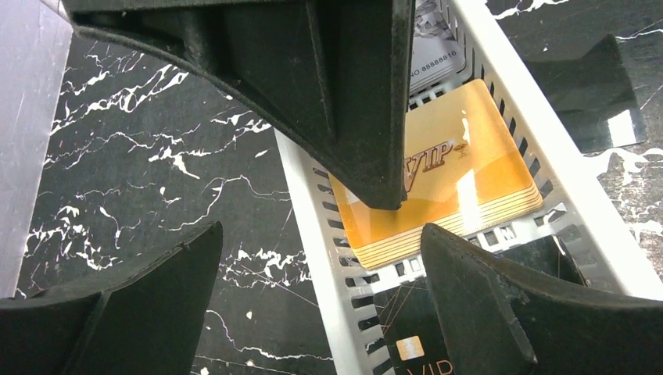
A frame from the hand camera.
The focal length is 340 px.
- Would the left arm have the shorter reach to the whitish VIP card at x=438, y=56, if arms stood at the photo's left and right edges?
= no
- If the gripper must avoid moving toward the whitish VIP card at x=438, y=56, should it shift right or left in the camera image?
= left
